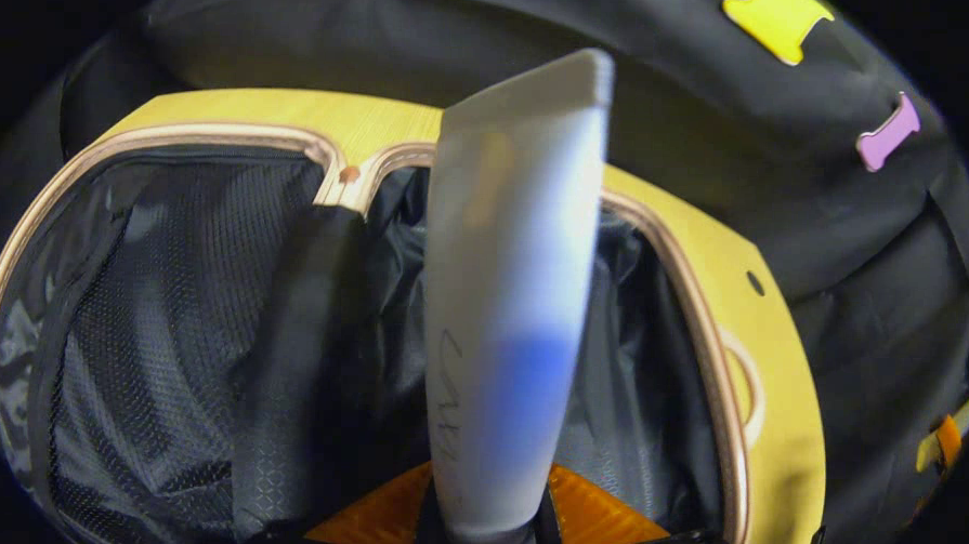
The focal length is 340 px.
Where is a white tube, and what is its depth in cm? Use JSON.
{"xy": [523, 134], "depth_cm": 4.6}
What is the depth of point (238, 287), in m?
0.118
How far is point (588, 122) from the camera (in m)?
0.043
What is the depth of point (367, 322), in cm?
15.6
